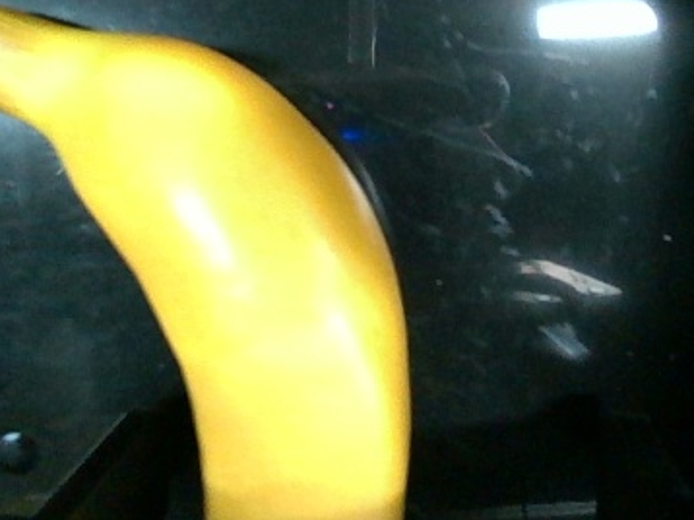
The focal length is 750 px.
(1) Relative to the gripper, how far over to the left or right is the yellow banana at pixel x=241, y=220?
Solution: Left: 0.017 m.
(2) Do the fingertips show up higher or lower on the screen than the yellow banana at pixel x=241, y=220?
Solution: Lower.
